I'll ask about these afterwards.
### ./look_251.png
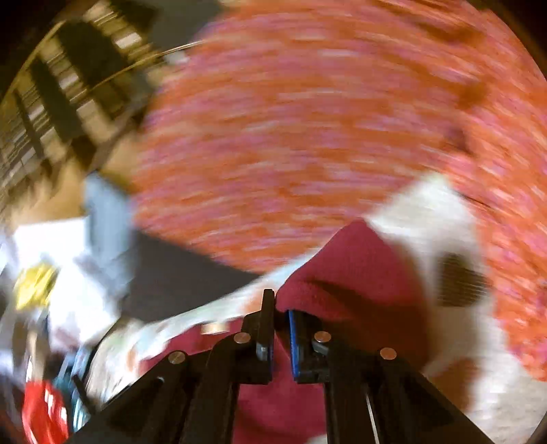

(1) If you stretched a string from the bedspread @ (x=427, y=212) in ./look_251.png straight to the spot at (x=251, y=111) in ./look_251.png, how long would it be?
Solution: It comes to 11.7 inches.
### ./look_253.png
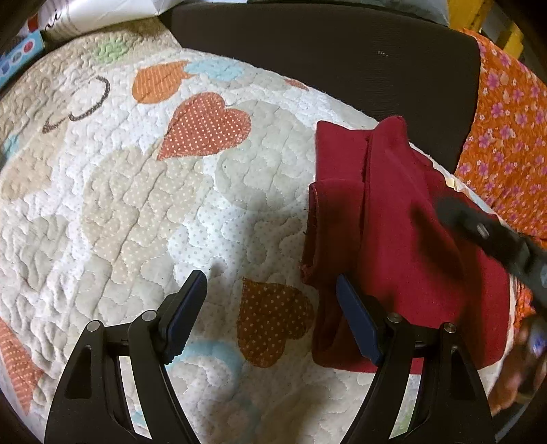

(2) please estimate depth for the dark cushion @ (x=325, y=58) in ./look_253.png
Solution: The dark cushion @ (x=325, y=58) in ./look_253.png sits about 9.7 inches away.
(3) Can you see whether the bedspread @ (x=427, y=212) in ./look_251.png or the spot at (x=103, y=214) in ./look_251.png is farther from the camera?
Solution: The spot at (x=103, y=214) in ./look_251.png is farther.
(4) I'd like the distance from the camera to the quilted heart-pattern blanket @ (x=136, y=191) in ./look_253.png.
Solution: Around 5.7 inches.
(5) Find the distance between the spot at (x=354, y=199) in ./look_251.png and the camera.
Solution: The depth is 12.9 inches.
